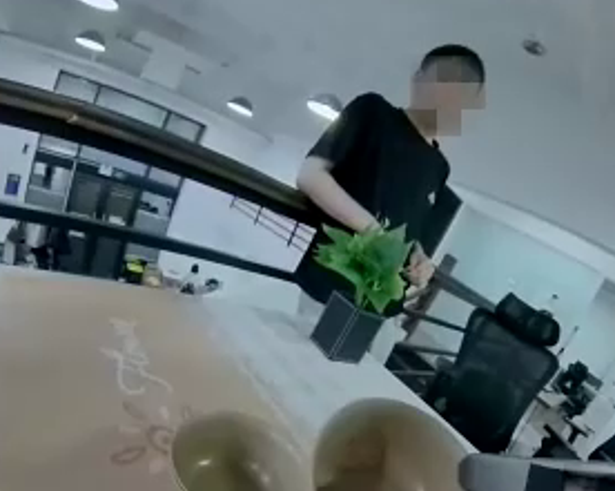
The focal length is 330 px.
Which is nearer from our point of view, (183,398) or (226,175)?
(183,398)

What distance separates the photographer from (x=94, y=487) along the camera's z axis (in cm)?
17.8

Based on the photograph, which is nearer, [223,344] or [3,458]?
[3,458]

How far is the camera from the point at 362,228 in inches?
33.75

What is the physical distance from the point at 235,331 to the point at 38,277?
319 millimetres

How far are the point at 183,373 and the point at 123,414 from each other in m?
0.108

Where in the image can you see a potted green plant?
[359,289]

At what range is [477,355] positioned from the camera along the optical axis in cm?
140.5

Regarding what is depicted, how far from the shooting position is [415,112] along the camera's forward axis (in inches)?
38.76

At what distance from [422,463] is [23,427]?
313mm

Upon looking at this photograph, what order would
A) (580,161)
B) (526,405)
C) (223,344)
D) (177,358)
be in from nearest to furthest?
1. (177,358)
2. (223,344)
3. (526,405)
4. (580,161)

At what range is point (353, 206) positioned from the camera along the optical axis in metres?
0.854

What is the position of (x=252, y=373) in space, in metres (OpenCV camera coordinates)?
(-0.078, 0.176, 0.442)

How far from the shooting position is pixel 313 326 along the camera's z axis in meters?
0.755

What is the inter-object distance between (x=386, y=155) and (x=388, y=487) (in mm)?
846

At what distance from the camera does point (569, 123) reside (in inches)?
102.15

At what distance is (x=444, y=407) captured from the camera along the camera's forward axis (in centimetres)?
133.8

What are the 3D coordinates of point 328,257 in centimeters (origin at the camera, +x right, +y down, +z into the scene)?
(3.4, 1.9, 55.4)
